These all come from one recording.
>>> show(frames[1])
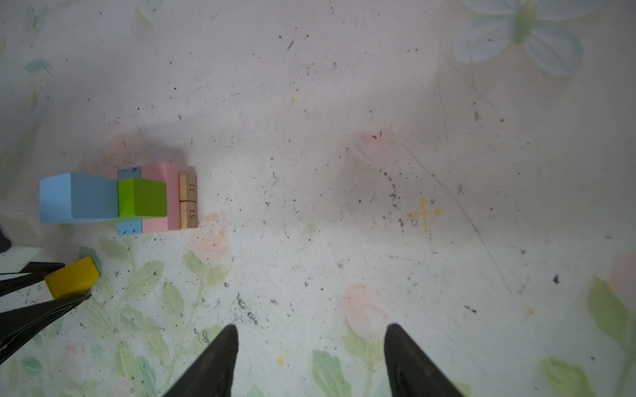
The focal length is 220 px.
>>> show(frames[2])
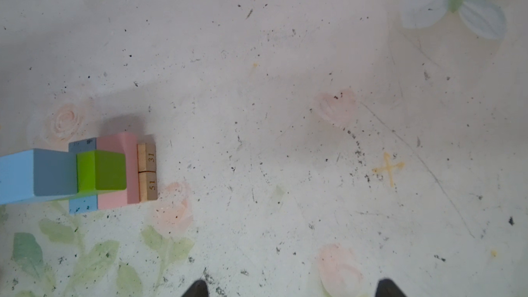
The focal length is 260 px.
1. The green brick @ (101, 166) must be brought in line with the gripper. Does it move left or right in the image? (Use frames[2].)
right
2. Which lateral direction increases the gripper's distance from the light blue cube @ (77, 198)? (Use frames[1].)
right
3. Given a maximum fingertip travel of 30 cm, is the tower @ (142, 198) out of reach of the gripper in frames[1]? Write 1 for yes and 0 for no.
0
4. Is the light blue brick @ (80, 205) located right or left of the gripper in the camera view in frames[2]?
left
